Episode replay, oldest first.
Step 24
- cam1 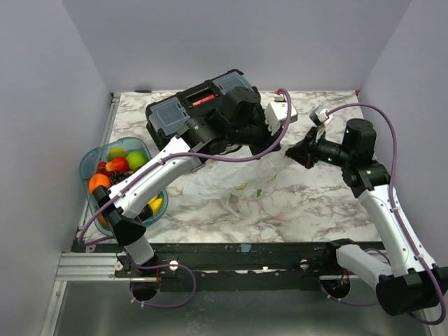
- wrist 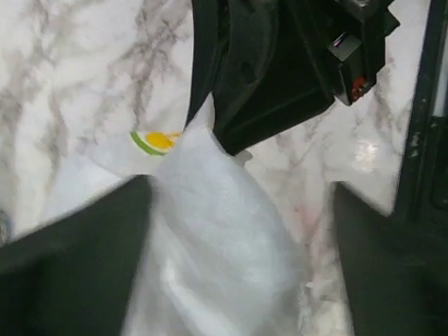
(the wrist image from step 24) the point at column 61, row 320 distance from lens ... 0.09 metres.
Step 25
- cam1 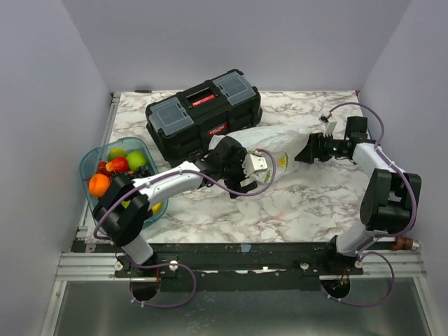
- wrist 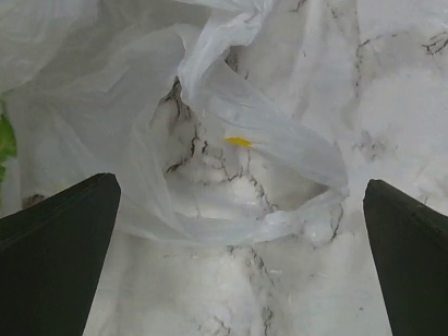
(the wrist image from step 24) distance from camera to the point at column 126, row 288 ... 0.13 metres.
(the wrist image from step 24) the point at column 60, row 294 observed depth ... 0.08 metres.
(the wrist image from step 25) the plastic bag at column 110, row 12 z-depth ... 0.21 metres.
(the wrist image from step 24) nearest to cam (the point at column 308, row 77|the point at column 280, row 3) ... The point at column 280, row 3.
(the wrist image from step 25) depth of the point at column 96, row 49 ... 0.22 metres.
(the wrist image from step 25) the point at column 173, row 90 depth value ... 0.23 metres.
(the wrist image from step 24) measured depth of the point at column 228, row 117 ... 0.18 metres.
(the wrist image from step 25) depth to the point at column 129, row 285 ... 0.26 metres.
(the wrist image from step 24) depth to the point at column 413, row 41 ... 0.52 metres.
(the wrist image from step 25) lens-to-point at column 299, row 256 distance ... 0.24 metres.
